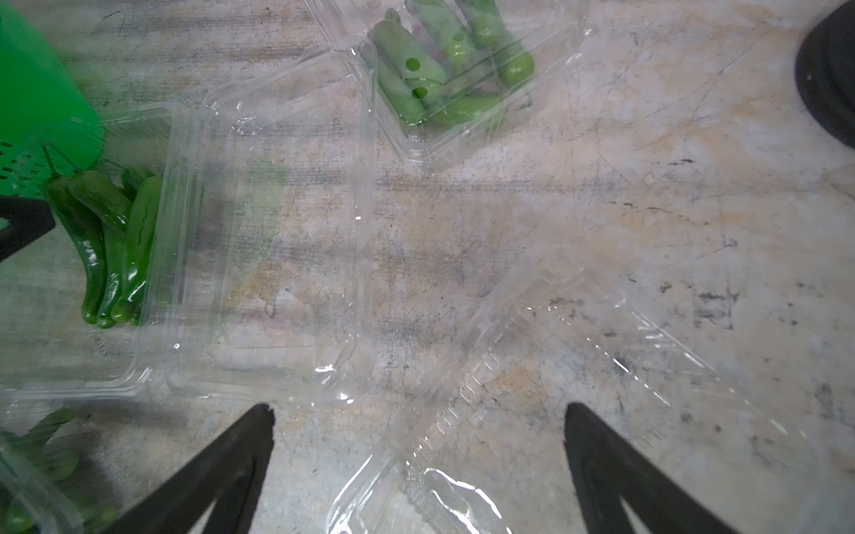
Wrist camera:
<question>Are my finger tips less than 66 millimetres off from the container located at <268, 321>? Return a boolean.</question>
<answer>false</answer>
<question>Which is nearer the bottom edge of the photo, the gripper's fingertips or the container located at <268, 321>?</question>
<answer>the gripper's fingertips</answer>
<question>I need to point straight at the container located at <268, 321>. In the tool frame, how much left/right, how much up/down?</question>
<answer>left by 109 millimetres and down by 49 millimetres</answer>
